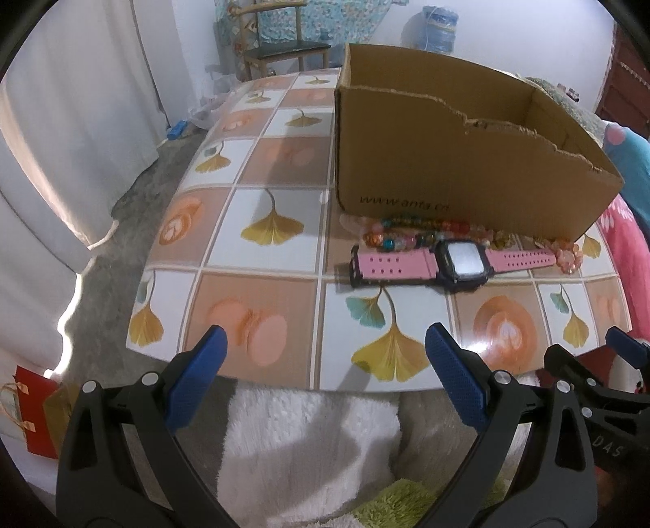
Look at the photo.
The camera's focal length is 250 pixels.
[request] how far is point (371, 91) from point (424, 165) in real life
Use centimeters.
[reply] 6.4 cm
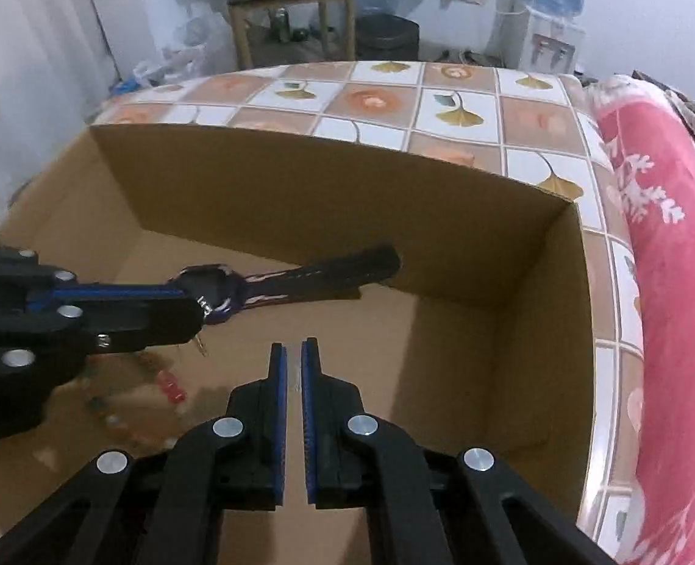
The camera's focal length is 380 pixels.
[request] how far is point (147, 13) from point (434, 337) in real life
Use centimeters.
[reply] 155.6 cm
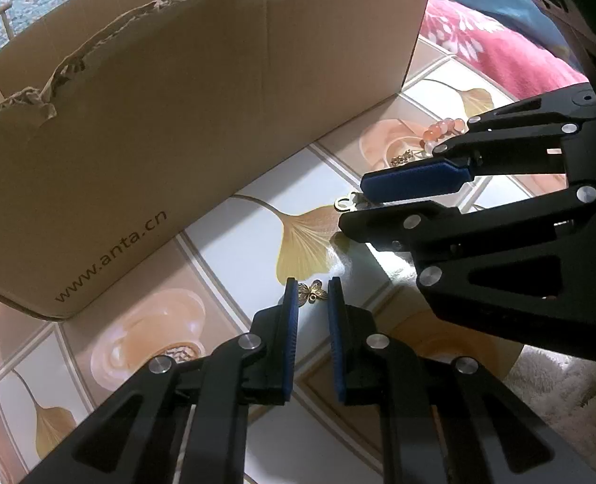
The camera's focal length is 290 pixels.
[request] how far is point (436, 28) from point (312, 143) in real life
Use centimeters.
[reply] 27.8 cm
